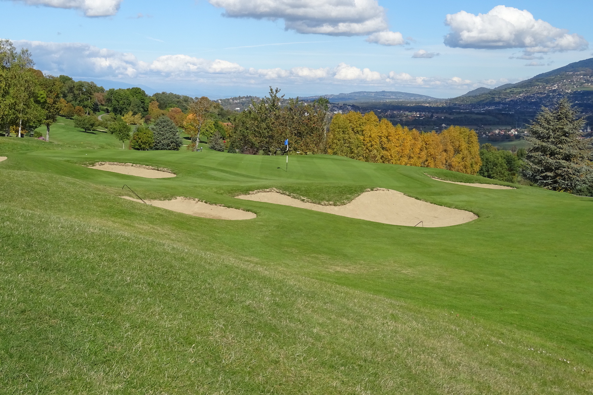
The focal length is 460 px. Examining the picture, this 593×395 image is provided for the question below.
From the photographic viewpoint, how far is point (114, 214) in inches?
703

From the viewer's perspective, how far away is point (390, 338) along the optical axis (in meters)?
9.08

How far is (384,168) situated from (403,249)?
1078 inches

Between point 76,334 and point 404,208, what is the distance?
27.8 m

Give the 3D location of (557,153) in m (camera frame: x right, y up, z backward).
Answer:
(37.83, 6.44, -66.50)

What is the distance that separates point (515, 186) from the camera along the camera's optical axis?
44.5 meters

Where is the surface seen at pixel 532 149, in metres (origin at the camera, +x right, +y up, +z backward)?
(35.42, 7.28, -68.94)

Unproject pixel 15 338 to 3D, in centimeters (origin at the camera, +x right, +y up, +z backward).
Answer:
(-371, -186, -606)

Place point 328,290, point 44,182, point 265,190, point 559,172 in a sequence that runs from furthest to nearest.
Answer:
point 559,172
point 265,190
point 44,182
point 328,290

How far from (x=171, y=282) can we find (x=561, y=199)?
35988mm

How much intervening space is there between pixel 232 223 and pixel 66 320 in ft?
47.0

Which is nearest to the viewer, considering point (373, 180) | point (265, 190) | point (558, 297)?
point (558, 297)

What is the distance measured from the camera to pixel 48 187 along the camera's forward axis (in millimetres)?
19047

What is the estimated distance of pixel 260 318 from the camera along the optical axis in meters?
8.33

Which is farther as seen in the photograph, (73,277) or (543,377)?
(543,377)

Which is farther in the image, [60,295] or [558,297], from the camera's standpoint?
[558,297]

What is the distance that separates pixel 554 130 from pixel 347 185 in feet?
160

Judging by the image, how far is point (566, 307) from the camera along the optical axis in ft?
45.7

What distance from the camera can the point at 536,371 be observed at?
31.8ft

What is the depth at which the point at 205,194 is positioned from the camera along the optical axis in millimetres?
26359

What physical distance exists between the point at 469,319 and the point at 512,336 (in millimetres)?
1137

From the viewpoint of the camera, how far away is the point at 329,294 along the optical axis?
11.3 metres

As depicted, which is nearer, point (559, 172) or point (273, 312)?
point (273, 312)
